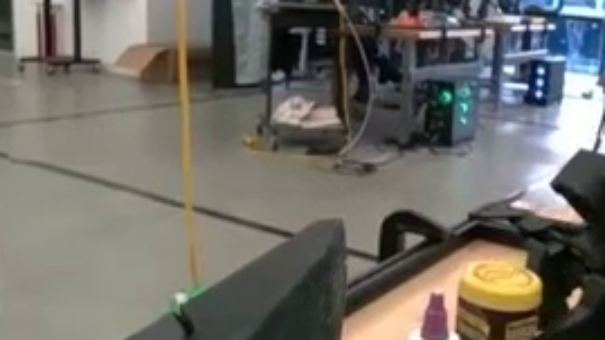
Say which is nearer to the lens: the surface at column 363, row 79 or the surface at column 167, row 219.
=> The surface at column 167, row 219
Say which is nearer to the lens: the surface at column 549, row 118 or the surface at column 599, row 316.
=> The surface at column 599, row 316
Say which is nearer to the lens: the surface at column 480, row 140 or the surface at column 102, row 84.
=> The surface at column 480, row 140
depth of the surface at column 453, row 118
Round it. Write numbers in words.
=> Four hundred ninety-seven centimetres
Determine the distance from the surface at column 167, row 219 to the surface at column 480, row 140. Round it. Write numbers in words.
=> Two hundred forty-five centimetres
distance from the surface at column 102, row 84 to the surface at column 453, row 118? Round it. Write numbers in words.
=> Three hundred fifteen centimetres
Please estimate how far the surface at column 599, row 316 lies from the surface at column 363, row 79. Round it. Write numbers in words.
=> Four hundred eighty-three centimetres
